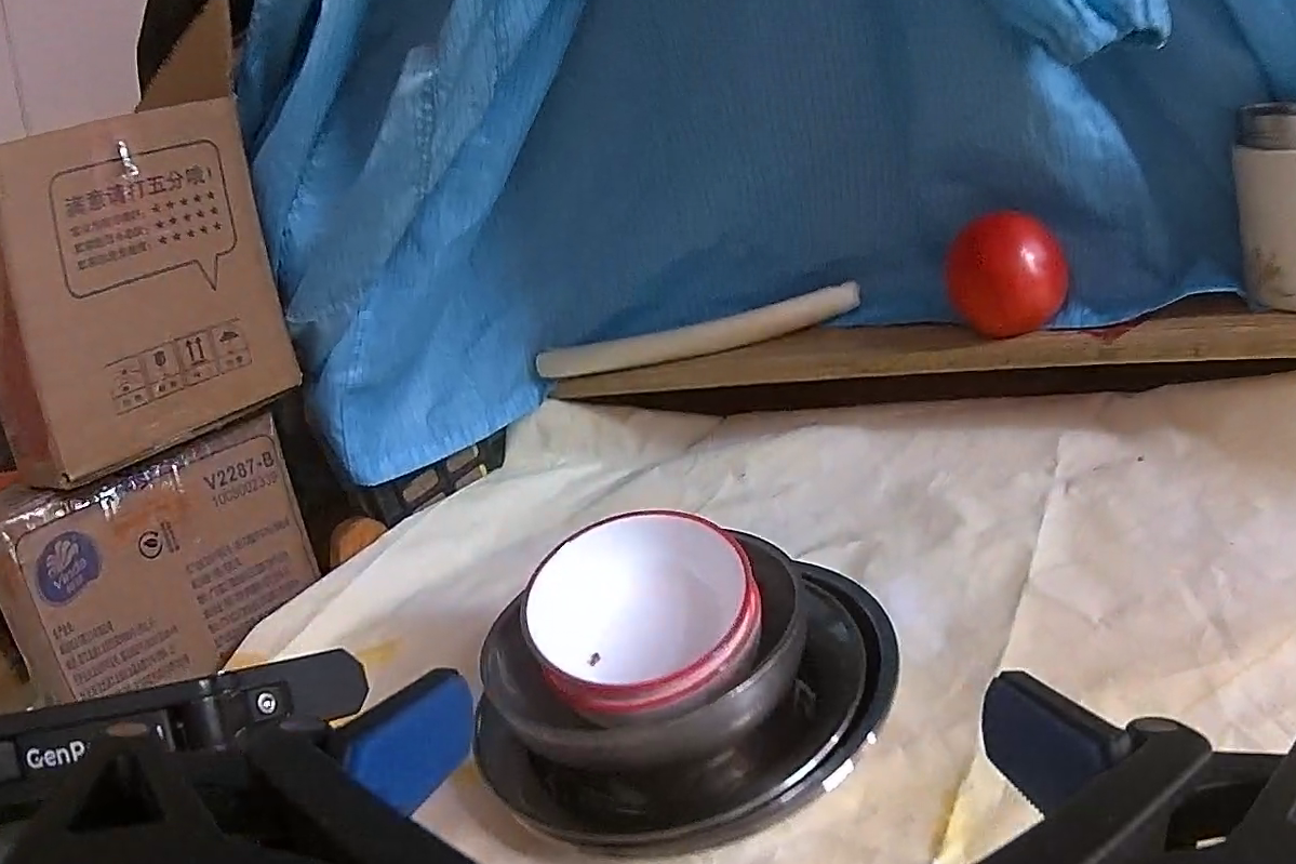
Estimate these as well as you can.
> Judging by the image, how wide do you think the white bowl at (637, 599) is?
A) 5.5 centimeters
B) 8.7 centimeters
B)
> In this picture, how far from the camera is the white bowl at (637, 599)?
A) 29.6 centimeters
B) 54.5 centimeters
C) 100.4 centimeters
A)
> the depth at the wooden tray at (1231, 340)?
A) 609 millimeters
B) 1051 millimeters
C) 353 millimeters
C)
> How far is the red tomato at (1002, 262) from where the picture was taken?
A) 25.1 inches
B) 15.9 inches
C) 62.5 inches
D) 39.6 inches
B)
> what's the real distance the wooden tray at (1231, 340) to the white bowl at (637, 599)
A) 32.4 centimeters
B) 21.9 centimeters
A)
